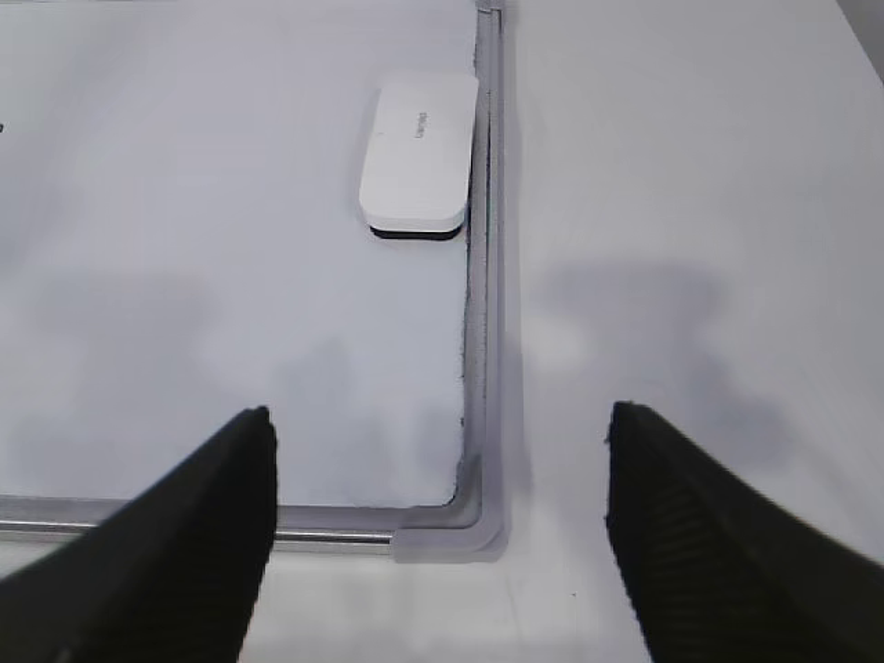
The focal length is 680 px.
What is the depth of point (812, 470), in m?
0.31
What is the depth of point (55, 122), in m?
0.47
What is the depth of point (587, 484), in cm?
31.3
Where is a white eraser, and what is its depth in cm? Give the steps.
Position in the image: (416, 171)
Opposite edges: (367, 150), (470, 159)
Size in pixels = √((470 - 367)² + (159 - 150)²) = 103 px
True size ≈ 6.0 cm
Depth = focal length · true size / size in pixels = 680 · 6.0 / 103 = 39.6 cm
